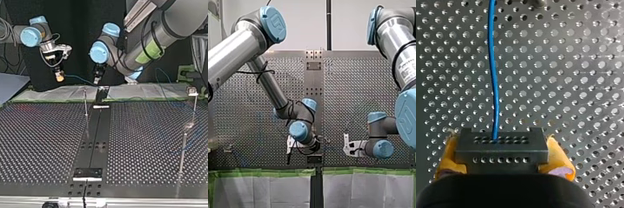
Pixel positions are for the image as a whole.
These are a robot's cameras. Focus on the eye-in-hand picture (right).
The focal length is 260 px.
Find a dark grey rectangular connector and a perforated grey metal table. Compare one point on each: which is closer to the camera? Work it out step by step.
Dark grey rectangular connector: at (501, 145), depth ~ 11.8 cm
Perforated grey metal table: at (614, 107), depth ~ 34.1 cm
Depths: 11.8 < 34.1
Closer: dark grey rectangular connector
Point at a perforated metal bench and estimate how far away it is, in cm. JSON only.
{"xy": [594, 87], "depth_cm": 34.3}
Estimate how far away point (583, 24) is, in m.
0.328
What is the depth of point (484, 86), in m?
0.374
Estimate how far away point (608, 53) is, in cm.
32.8
